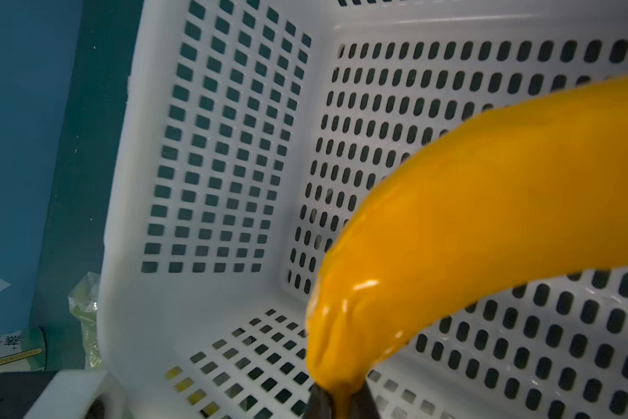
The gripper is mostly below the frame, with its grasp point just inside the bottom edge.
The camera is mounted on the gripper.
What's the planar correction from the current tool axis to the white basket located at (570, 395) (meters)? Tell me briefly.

The gripper should go 0.112m to the right and 0.037m down.

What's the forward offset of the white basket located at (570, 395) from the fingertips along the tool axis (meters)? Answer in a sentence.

The axial distance from the jaws to the white basket located at (570, 395) is 0.031m.

